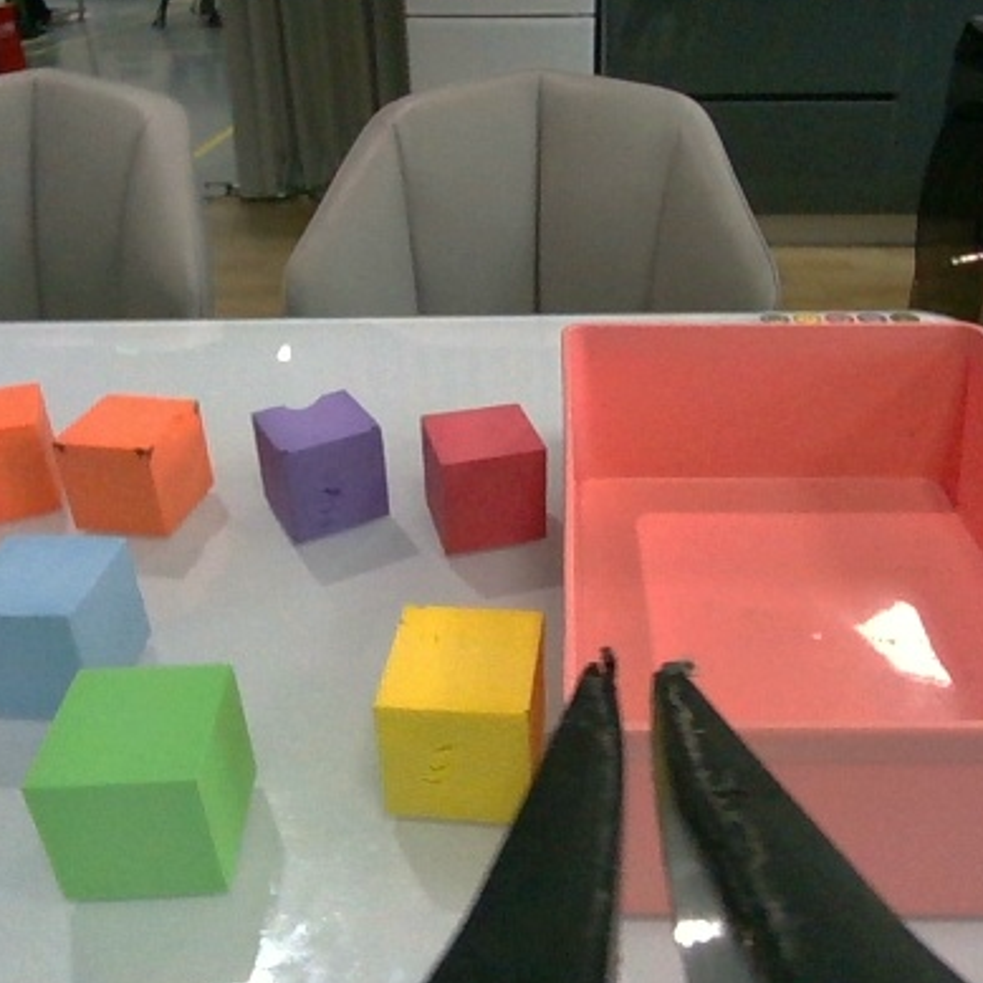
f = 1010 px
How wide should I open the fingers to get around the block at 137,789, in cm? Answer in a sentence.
Width-wise, the block at 137,789 comes in at 9.0 cm.
